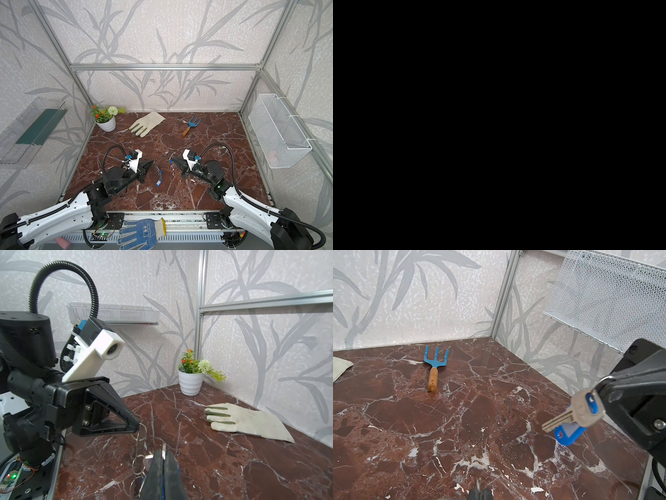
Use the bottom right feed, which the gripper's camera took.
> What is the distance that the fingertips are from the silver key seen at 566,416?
~8.0 cm
